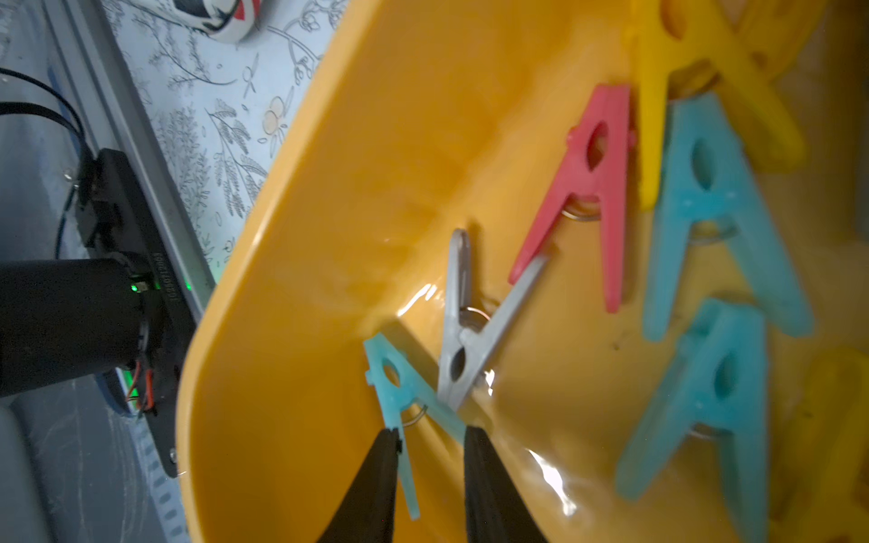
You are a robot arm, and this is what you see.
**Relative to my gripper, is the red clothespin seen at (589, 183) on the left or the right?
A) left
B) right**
B)

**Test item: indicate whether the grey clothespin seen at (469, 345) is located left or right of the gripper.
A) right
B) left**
A)

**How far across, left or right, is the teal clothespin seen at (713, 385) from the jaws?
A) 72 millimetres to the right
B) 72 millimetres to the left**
A)

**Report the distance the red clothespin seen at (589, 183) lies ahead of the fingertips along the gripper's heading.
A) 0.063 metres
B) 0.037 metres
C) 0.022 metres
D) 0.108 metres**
C)

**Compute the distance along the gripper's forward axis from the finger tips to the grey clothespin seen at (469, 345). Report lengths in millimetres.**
17 millimetres

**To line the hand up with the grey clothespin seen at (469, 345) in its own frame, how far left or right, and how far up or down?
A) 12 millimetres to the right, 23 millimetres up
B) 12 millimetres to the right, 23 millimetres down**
A)

